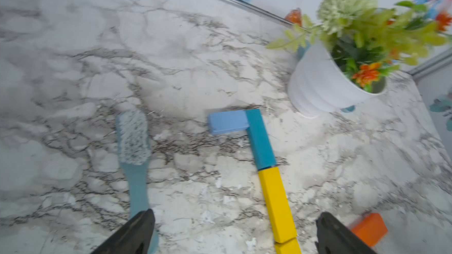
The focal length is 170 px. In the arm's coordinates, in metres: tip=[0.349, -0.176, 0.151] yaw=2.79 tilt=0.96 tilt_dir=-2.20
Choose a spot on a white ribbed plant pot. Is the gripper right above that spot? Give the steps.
White ribbed plant pot: pixel (316, 89)
Where the gripper would land: (190, 212)
Offset right in the image ≈ 0.169 m
Offset up in the image ≈ 0.163 m
Image right, in the arm's axes = (cos(yaw), sin(yaw)) = (cos(2.79), sin(2.79)) = (-0.939, 0.344)
Image up, in the arm's axes = (-sin(yaw), cos(yaw)) = (-0.344, -0.939)
Move = offset right × image right + offset up × image up = 0.169 × (-0.939, 0.344) + 0.163 × (-0.344, -0.939) = (-0.215, -0.095) m
Target = tip + move = (0.349, -0.176) + (-0.215, -0.095) = (0.134, -0.271) m
Length of the move = √((-0.215)² + (-0.095)²) = 0.235 m
Lined up (within 0.02 m)? 0.235 ≥ 0.02, so no
